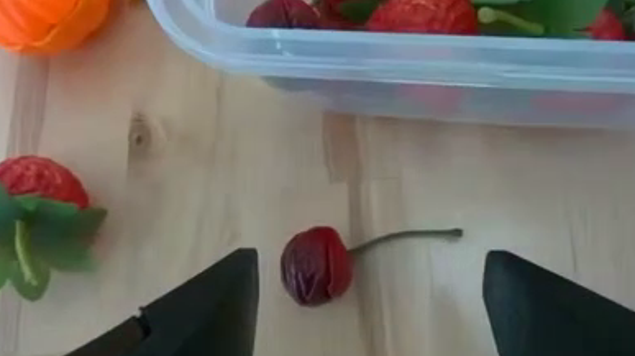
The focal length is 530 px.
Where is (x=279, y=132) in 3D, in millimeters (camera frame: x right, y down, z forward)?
(-12, -15, 170)

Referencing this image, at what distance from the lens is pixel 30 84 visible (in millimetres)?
188

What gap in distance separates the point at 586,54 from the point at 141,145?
0.438 ft

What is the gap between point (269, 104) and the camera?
0.568ft

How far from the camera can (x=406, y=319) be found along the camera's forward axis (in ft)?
0.489

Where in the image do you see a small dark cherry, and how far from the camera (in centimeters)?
(315, 268), 14.2 centimeters

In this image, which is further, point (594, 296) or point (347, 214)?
point (347, 214)

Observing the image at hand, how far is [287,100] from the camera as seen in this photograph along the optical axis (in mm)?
173

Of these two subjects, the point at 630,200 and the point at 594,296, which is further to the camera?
the point at 630,200

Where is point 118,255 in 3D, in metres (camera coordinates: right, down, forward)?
(-0.062, 0.024, 0.166)

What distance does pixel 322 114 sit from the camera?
0.170m

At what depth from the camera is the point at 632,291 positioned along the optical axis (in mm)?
143

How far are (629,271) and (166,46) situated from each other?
16.1 cm

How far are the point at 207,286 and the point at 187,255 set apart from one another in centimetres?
8.1

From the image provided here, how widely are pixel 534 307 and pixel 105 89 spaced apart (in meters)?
0.155

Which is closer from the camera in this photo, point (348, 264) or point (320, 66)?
point (320, 66)

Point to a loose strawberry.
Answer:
(28, 204)

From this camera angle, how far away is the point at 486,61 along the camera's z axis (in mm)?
102

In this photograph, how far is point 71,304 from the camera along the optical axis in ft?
0.537

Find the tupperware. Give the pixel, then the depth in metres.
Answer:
(484, 64), 0.102 metres
